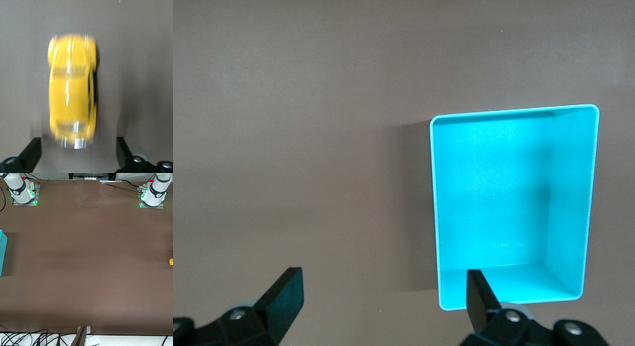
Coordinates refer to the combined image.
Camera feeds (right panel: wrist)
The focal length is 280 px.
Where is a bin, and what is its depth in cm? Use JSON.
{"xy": [587, 209], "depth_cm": 43.2}
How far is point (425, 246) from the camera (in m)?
0.540
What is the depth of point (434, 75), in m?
0.471
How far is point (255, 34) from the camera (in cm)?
45.1
